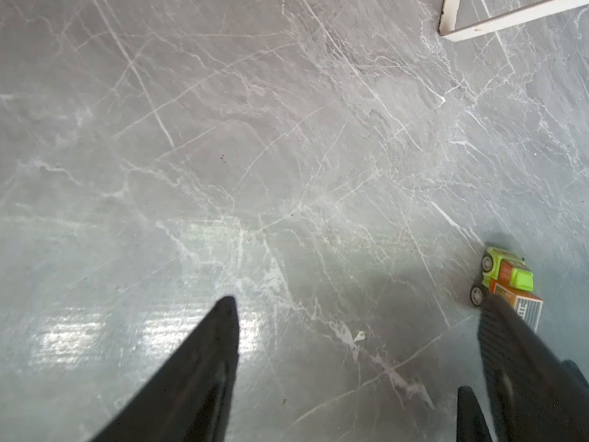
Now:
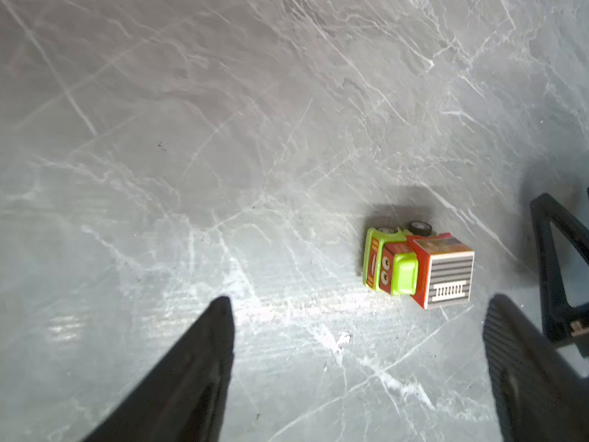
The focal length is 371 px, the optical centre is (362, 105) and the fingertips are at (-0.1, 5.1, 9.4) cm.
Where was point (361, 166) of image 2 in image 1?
[381, 184]
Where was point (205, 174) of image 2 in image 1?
[255, 184]
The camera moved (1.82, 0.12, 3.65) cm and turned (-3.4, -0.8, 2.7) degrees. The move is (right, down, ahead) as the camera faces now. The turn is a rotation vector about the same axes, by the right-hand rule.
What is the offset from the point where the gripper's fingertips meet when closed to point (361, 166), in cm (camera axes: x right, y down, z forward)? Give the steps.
Same point in image 1: (381, 184)
Lens distortion: small
Corrected for the turn = (381, 184) rotated by (3.4, 0.8, -2.7) degrees = (389, 160)
Disparity in x = 389 − 361 = 28 px
Pixels from centre = 389 − 362 = 27 px
Depth = (focal length × move right − pixels from centre × move ahead) ÷ disparity = (371 × 1.82 − 27 × 3.65) ÷ 28 = (675.22 − 98.55) ÷ 28 = 576.67 ÷ 28 = 20.6 cm
Right of the camera ≈ -0.1 cm
Down from the camera ≈ 3.2 cm
From the fingertips = (right, down, depth) − fingertips = (-0.1, 3.2, 20.6) − (-0.1, 5.1, 9.4) = (0.0, -1.9, 11.2) cm
Between the fingers? no
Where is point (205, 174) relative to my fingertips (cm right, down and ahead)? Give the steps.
Same point in image 1: (255, 184)
Lens distortion: small
Corrected for the turn = (255, 184) rotated by (3.4, 0.8, -2.7) degrees = (265, 166)
Disparity in x = 265 − 205 = 60 px
Pixels from centre = 265 − 362 = -97 px
Depth = (focal length × move right − pixels from centre × move ahead) ÷ disparity = (371 × 1.82 − (-97) × 3.65) ÷ 60 = (675.22 − (-354.05)) ÷ 60 = 1029.27 ÷ 60 = 17.2 cm
Right of the camera ≈ -7.3 cm
Down from the camera ≈ 3.0 cm
From the fingertips = (right, down, depth) − fingertips = (-7.3, 3.0, 17.2) − (-0.1, 5.1, 9.4) = (-7.2, -2.1, 7.8) cm
Between the fingers? no
